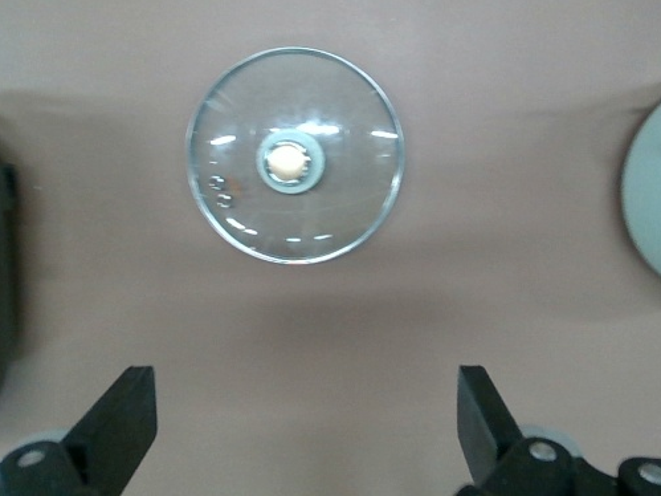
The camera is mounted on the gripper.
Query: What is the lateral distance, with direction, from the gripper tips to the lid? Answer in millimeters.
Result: Left: 35 mm.
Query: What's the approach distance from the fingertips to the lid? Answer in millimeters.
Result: About 374 mm.
